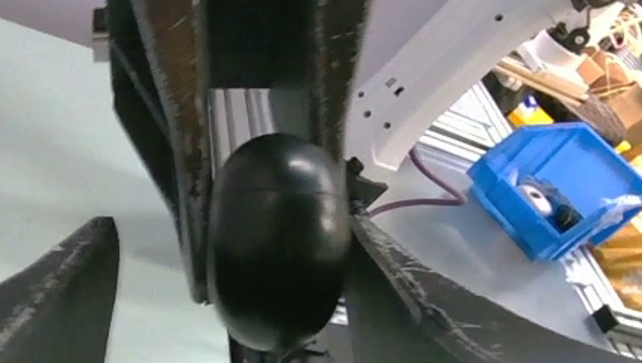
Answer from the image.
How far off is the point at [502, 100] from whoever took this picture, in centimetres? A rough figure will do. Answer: 143
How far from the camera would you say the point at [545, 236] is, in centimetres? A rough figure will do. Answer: 86
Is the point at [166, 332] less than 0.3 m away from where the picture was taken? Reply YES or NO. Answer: NO.
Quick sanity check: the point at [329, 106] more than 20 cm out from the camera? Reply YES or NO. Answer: NO.
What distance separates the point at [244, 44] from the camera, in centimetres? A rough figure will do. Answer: 20
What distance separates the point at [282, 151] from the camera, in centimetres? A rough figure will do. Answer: 12
